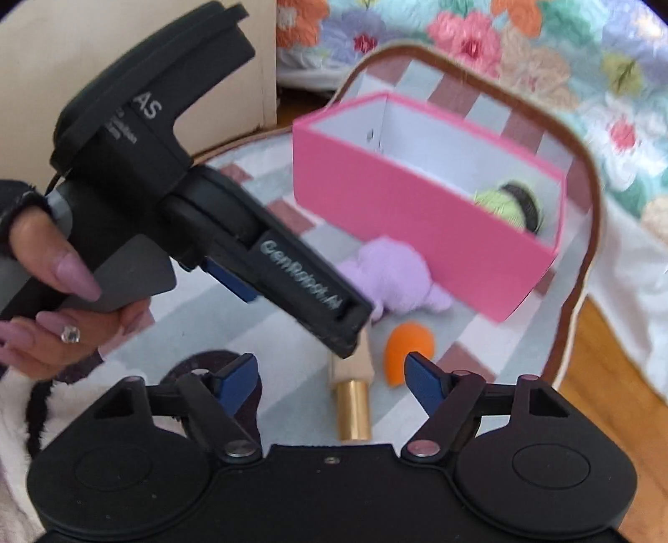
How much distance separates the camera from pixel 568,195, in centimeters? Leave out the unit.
34.0
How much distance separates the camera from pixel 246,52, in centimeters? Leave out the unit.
9.1
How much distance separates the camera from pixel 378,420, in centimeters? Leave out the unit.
23.2
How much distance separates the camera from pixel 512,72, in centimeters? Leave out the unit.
33.4
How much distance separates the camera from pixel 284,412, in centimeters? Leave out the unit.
23.2
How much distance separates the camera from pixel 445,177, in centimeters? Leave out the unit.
43.7
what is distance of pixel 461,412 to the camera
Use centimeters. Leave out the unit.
6.9
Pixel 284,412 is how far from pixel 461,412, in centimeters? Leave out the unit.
18.9
